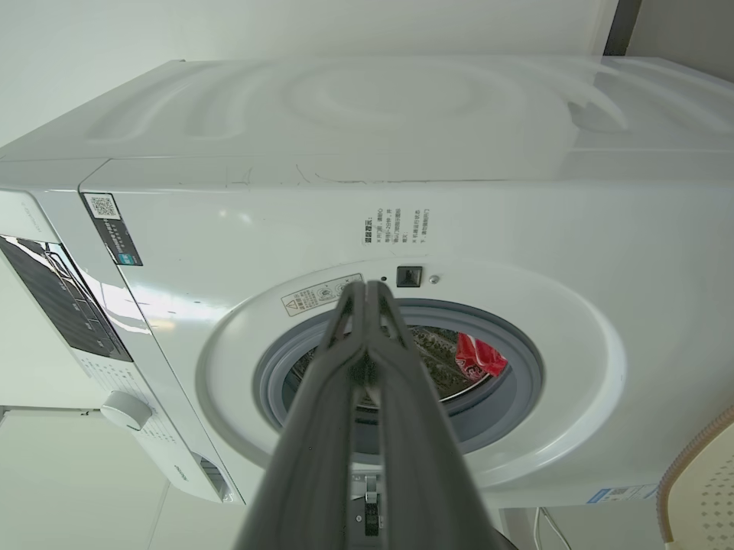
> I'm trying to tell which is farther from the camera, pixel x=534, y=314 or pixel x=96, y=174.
pixel x=534, y=314
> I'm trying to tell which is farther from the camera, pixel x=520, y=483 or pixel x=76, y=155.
pixel x=520, y=483
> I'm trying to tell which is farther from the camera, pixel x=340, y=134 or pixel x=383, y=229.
pixel x=340, y=134
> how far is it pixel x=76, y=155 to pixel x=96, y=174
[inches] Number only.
1.9
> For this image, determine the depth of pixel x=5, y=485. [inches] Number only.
48.1
